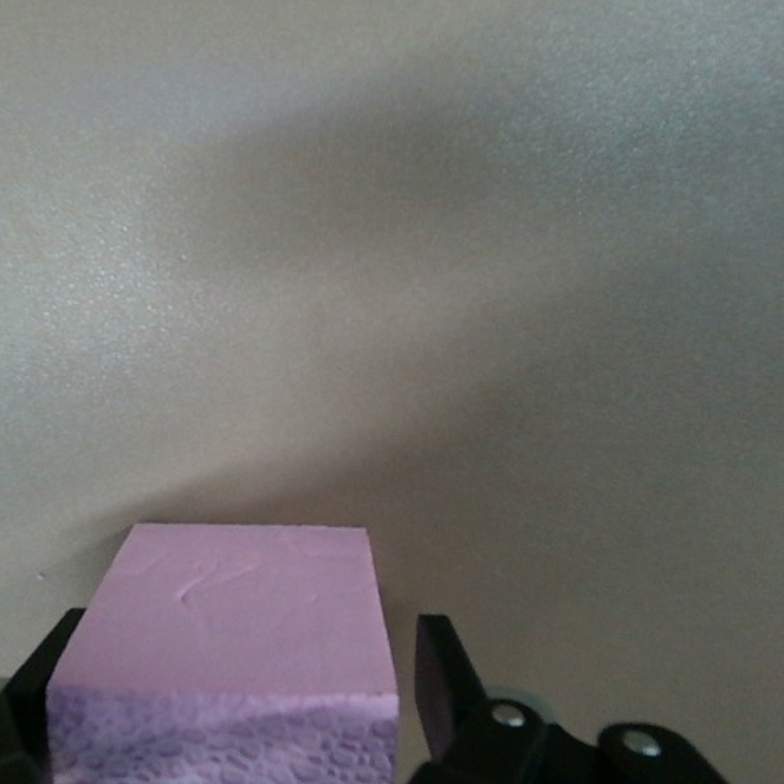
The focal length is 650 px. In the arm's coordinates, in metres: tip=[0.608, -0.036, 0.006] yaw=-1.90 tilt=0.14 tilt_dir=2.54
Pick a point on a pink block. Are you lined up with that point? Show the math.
Pink block: at (234, 613)
Where the gripper would land: (262, 630)
Gap right in the image ≈ -0.001 m
Gap up in the image ≈ 0.028 m
Image right, in the arm's axes = (cos(yaw), sin(yaw)) = (cos(-1.90), sin(-1.90)) = (-0.323, -0.946)
Image up, in the arm's axes = (-sin(yaw), cos(yaw)) = (0.946, -0.323)
Move = gap right · image right + gap up · image up = -0.001 · (-0.323, -0.946) + 0.028 · (0.946, -0.323) = (0.027, -0.008) m
Target = tip + move = (0.608, -0.036) + (0.027, -0.008) = (0.635, -0.044) m
Length of the move = √(0.027² + (-0.008)²) = 0.028 m
Lined up (within 0.02 m)? 0.028 ≥ 0.02, so no
